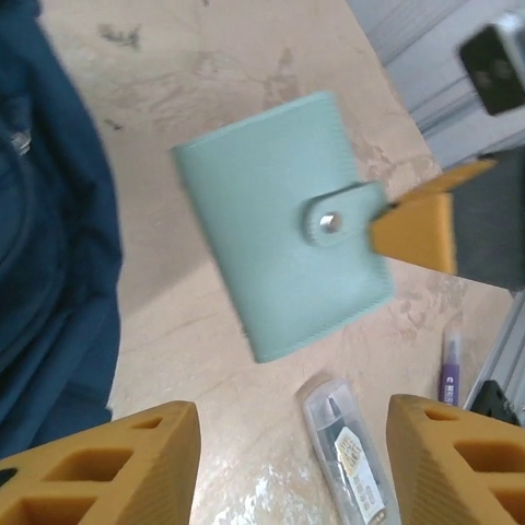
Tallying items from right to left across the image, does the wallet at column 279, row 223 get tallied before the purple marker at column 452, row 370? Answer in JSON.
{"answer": "no"}
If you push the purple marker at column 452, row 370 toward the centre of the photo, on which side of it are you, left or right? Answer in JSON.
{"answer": "right"}
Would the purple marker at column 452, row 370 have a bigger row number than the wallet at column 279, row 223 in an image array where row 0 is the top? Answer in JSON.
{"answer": "yes"}
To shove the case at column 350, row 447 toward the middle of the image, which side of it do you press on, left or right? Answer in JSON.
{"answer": "right"}
